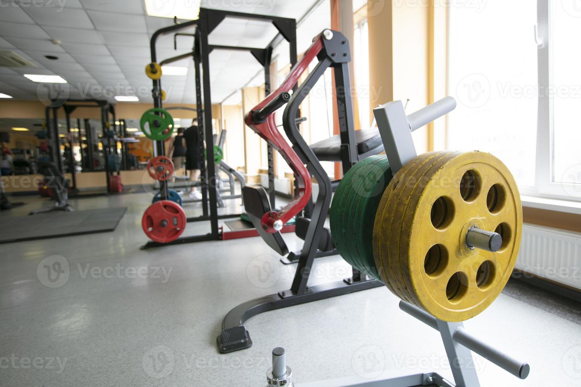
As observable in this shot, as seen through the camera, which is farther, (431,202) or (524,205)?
(524,205)

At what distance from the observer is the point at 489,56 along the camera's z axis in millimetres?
2598

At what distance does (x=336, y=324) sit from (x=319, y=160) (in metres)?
0.95

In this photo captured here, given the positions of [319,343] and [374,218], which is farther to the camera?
[319,343]

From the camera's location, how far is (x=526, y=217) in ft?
7.34

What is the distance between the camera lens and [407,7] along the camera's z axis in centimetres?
287

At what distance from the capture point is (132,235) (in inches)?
155

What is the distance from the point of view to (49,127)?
25.7ft

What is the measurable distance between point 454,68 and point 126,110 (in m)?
10.0

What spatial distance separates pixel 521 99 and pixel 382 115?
2.10 m

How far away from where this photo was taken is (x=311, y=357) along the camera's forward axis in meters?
1.48

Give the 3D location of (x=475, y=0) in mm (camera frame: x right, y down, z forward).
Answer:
(1512, -1580, 2660)

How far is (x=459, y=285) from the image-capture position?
816 millimetres

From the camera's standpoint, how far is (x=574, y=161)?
2.02 m

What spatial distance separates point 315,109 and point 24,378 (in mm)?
5266

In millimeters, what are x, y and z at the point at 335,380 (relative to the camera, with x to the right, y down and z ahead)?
(161, 665, 1157)

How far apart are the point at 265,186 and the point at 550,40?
639cm

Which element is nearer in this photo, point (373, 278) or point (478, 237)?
point (478, 237)

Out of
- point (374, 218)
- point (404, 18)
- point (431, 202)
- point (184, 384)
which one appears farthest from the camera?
point (404, 18)

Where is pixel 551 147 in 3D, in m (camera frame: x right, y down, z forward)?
(1.70, -0.30, 2.11)

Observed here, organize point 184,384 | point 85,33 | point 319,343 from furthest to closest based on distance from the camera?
point 85,33, point 319,343, point 184,384

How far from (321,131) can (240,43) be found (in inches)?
79.1

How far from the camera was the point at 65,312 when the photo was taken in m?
2.00
